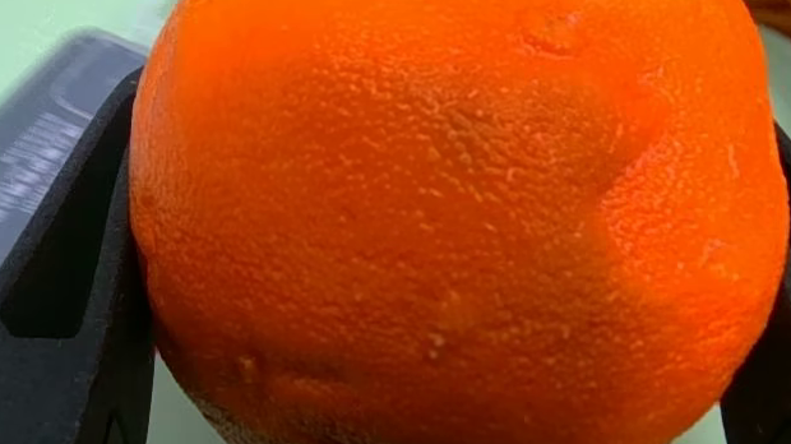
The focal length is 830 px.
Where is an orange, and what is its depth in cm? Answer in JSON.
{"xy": [462, 197], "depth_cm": 7.0}
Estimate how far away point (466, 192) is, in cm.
7.0
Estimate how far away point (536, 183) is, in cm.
7.0
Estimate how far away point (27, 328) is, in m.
0.089
